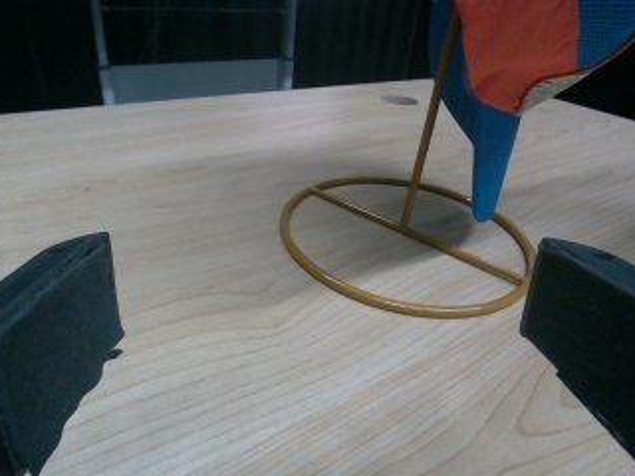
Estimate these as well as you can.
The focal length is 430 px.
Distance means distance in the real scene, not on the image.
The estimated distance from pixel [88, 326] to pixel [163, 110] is 43.6 cm.
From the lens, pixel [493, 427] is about 17.0 cm away.
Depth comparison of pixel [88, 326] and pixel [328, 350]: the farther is pixel [328, 350].
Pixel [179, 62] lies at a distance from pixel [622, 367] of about 188.3 cm.
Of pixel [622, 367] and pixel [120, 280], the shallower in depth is pixel [622, 367].
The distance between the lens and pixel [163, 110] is 46.3 cm.
